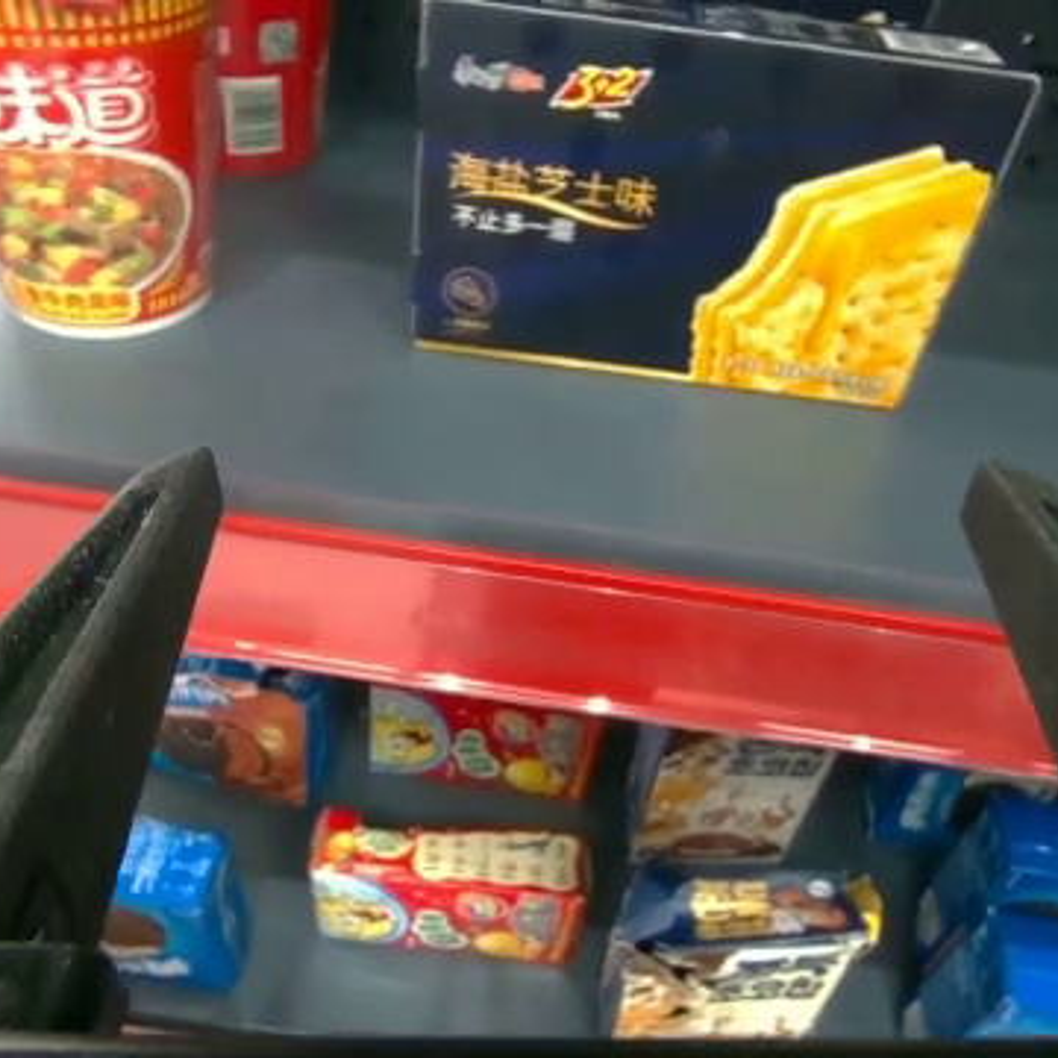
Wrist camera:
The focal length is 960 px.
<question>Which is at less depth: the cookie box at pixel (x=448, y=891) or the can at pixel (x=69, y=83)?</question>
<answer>The can.</answer>
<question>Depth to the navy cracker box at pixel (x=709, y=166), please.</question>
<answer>Approx. 25.7 cm.</answer>
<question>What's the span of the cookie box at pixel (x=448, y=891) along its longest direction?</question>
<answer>Approx. 14.9 cm.</answer>
